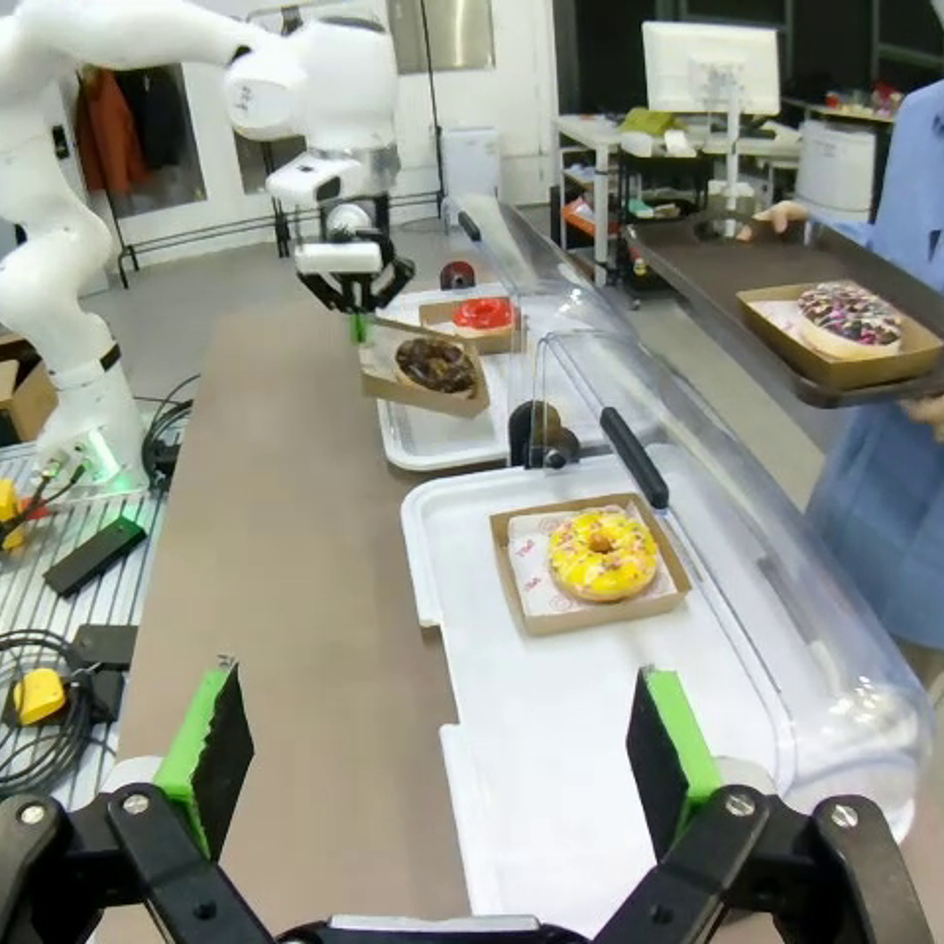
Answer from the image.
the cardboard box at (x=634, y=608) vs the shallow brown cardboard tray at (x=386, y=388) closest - the cardboard box
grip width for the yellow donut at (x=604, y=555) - 9.0 centimeters
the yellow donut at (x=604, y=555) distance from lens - 57.9 centimeters
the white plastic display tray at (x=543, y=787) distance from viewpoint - 44.9 centimeters
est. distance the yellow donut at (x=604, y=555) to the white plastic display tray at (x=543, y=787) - 20.8 centimeters
